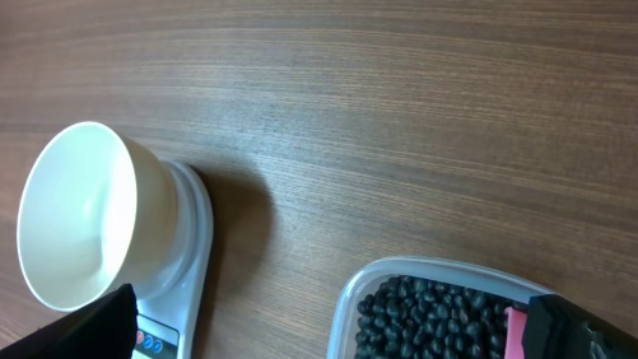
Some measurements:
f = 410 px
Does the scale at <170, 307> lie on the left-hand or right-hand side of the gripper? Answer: left
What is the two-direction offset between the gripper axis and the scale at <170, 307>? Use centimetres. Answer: left by 16.4; down by 22.4
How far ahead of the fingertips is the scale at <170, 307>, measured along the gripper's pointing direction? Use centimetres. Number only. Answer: 23.2
